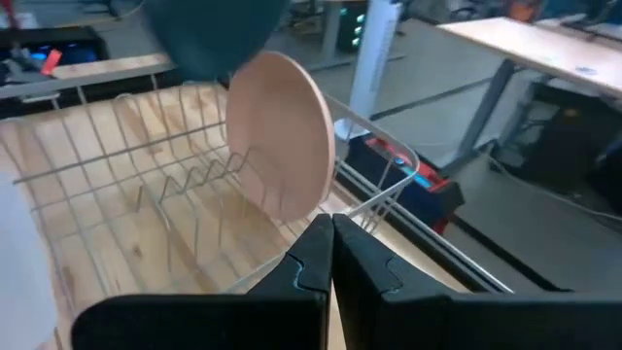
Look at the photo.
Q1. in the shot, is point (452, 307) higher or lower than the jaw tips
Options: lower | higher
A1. lower

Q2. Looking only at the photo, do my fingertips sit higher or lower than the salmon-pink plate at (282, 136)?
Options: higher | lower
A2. lower

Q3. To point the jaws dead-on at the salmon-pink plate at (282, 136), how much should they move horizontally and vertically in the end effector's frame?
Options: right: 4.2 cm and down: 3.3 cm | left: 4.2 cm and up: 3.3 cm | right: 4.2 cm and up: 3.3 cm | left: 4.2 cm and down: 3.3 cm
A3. left: 4.2 cm and down: 3.3 cm

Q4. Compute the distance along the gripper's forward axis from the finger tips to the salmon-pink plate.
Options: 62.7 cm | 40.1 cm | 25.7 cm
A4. 25.7 cm

